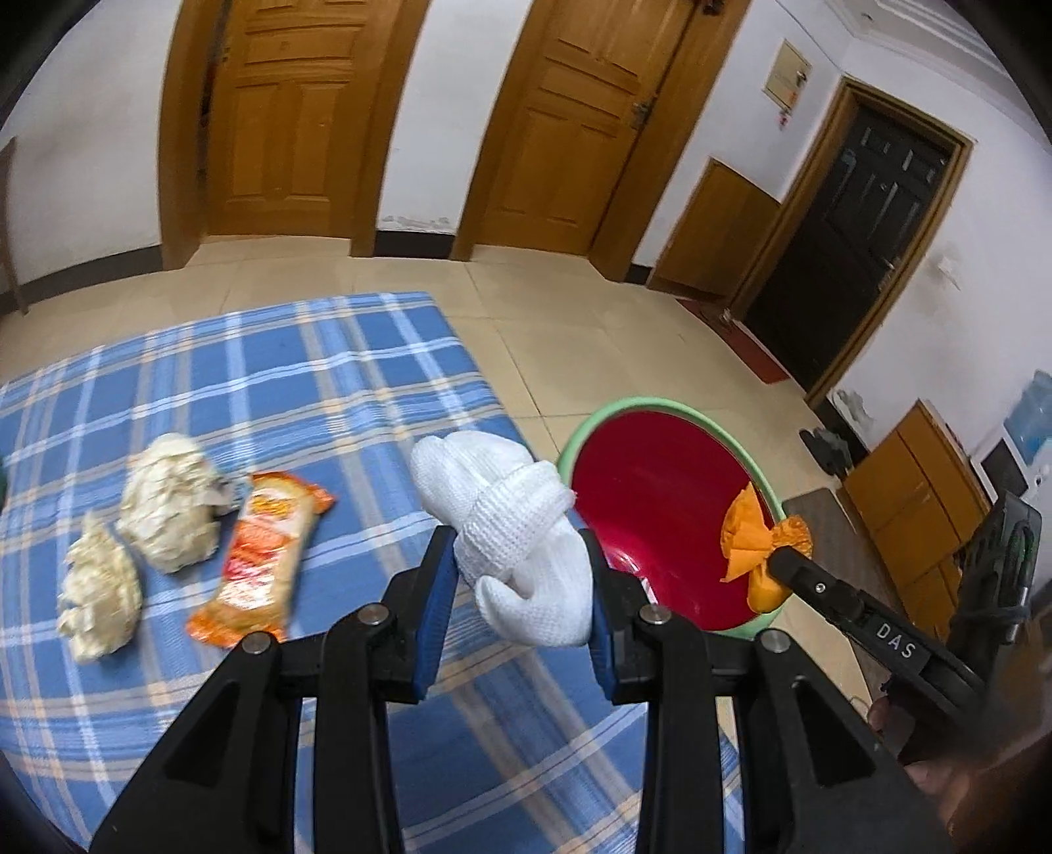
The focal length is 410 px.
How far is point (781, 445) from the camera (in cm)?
151.6
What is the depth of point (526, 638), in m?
0.091
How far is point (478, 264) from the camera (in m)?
1.739
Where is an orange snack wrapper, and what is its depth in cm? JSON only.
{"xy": [283, 508], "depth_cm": 17.7}
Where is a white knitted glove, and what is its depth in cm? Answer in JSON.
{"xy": [524, 558], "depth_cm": 9.9}
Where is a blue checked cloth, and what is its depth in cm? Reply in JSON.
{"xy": [323, 389], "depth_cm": 26.4}
